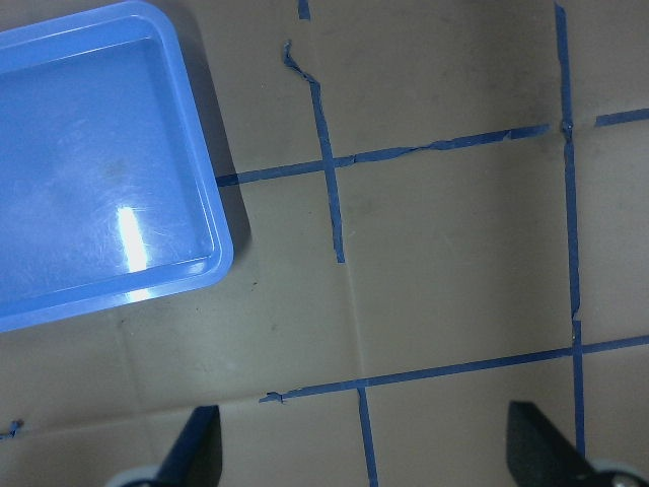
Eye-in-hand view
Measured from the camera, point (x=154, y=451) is 53 centimetres away.
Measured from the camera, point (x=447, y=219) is 48 centimetres away.
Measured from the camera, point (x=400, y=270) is 49 centimetres away.
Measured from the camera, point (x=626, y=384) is 52 centimetres away.
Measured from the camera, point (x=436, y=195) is 47 centimetres away.
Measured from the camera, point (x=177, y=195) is 47 centimetres away.
